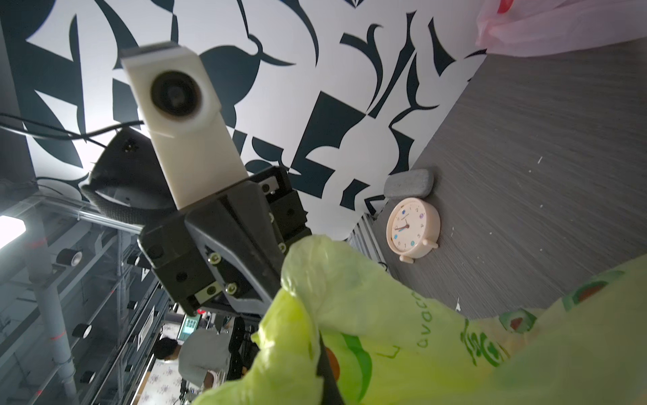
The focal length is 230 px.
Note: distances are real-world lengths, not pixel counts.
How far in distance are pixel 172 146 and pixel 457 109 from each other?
22.85 inches

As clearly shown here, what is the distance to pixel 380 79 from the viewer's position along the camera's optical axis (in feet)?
1.802

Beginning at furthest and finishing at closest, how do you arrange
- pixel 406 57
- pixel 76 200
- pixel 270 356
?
pixel 76 200 > pixel 406 57 > pixel 270 356

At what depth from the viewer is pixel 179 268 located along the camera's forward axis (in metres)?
0.135

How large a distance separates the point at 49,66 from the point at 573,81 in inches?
37.29

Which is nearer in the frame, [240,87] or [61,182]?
[240,87]

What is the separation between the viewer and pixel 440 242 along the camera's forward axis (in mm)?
451

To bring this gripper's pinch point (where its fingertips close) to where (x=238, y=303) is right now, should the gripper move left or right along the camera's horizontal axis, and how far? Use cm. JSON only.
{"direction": "left", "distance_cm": 4.4}

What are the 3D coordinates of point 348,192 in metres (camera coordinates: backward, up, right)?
(-0.705, 0.033, 0.116)

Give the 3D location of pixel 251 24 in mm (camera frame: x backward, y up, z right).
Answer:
(-471, 349, -126)

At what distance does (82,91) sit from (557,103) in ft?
2.943

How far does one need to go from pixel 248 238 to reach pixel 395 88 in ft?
1.910

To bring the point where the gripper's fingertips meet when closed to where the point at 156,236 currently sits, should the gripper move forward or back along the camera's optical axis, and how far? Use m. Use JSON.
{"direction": "forward", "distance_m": 0.028}

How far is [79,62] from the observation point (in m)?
0.479

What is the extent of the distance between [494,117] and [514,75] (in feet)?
0.236

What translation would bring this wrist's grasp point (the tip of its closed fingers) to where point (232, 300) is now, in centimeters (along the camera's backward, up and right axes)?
(-4.4, -0.4, -5.0)

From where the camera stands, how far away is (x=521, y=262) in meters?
0.319

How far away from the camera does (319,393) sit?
64 mm

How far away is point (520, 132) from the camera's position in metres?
0.367

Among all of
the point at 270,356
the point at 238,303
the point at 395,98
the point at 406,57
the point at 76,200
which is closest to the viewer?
the point at 270,356

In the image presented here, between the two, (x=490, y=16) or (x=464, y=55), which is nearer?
(x=490, y=16)

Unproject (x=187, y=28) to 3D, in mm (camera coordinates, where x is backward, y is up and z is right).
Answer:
(-465, 337, -255)

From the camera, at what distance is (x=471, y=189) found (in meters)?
0.421

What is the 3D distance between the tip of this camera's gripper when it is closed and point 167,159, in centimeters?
11.3

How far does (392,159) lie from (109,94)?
0.719 meters

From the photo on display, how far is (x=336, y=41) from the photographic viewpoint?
502 mm

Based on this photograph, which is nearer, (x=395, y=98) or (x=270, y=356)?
(x=270, y=356)
